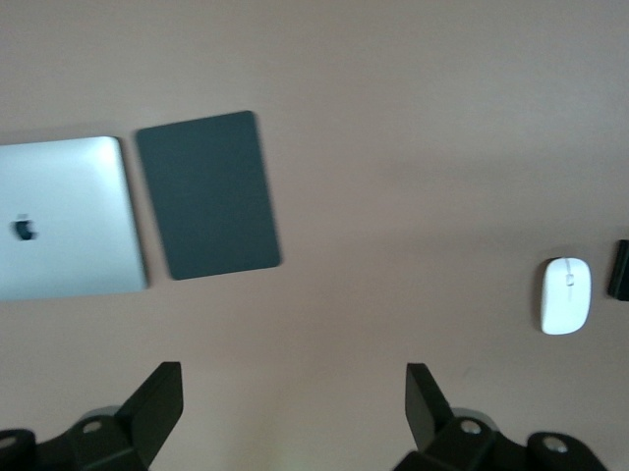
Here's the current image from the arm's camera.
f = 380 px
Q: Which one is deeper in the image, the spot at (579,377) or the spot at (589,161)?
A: The spot at (579,377).
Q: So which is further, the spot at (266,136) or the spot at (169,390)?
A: The spot at (266,136).
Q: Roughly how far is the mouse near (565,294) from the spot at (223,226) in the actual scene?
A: Around 46.7 cm.
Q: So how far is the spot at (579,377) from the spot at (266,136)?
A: Around 57.0 cm.
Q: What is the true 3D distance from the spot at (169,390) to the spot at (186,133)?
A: Around 41.0 cm.
